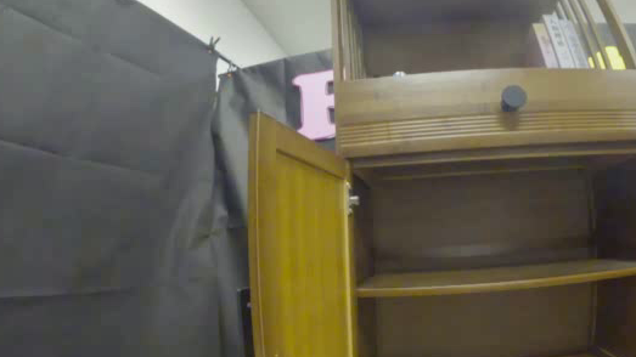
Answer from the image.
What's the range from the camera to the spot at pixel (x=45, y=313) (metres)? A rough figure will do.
It's roughly 0.87 metres from the lens.
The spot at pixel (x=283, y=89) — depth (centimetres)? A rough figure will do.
Roughly 207 centimetres from the viewpoint.
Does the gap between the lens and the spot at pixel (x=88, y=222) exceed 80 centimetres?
Yes.
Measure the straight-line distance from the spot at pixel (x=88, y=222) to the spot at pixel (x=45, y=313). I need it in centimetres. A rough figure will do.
That's roughly 38 centimetres.
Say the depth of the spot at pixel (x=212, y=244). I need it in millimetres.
It's 1699 millimetres away.
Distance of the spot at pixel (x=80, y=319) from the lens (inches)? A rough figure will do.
38 inches.
